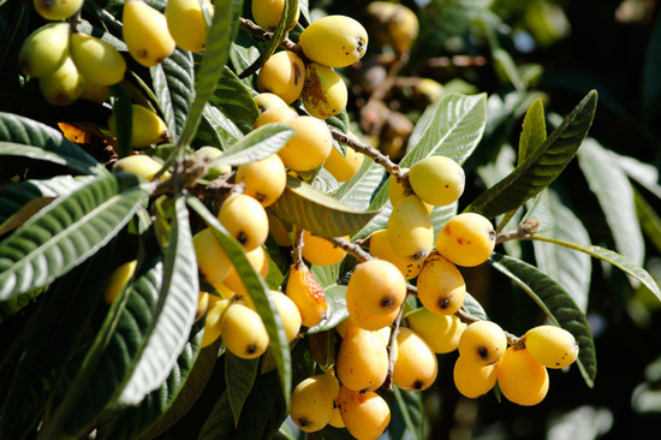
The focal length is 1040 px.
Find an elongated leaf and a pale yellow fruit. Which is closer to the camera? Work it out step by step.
Elongated leaf: at (170, 310), depth ≈ 56.1 cm
Pale yellow fruit: at (362, 360), depth ≈ 68.6 cm
Compare the depths: 56.1 < 68.6
Closer: elongated leaf
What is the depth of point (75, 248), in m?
0.571
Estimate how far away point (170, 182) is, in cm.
61.2
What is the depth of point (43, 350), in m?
0.624
